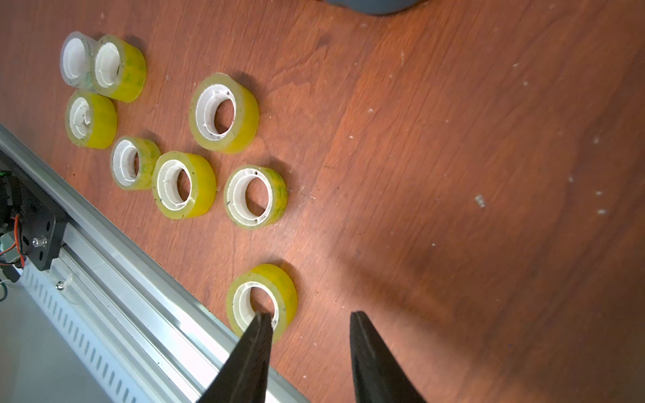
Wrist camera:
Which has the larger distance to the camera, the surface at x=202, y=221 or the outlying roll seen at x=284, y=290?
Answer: the surface at x=202, y=221
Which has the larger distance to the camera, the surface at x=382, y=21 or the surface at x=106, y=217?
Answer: the surface at x=106, y=217
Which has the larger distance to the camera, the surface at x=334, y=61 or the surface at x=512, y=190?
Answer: the surface at x=334, y=61
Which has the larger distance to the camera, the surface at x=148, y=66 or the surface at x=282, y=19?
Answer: the surface at x=148, y=66
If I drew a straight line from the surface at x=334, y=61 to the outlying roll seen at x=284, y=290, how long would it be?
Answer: 13.9 cm
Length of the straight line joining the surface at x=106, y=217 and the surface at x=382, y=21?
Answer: 28.5 cm
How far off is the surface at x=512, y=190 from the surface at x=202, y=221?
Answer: 20.2 cm
